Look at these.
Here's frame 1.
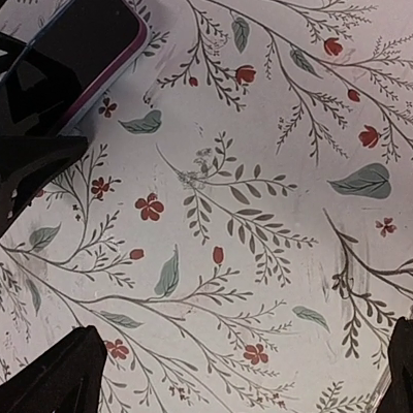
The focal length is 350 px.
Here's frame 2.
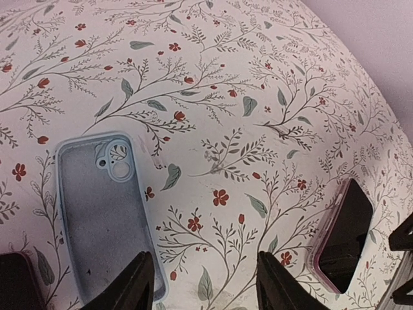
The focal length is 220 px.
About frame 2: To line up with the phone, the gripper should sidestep right.
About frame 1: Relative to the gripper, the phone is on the left.
